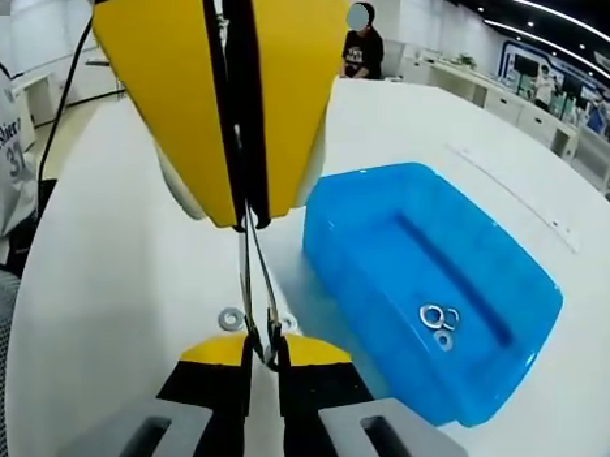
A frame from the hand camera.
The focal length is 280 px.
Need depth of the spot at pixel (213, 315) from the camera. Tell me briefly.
From the viewpoint of this photo, the spot at pixel (213, 315) is 6.0 inches away.

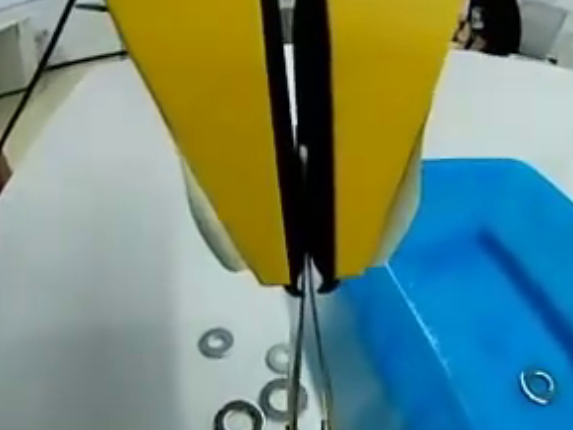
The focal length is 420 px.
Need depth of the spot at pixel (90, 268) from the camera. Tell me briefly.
From the viewpoint of this photo, the spot at pixel (90, 268) is 8.5 inches away.

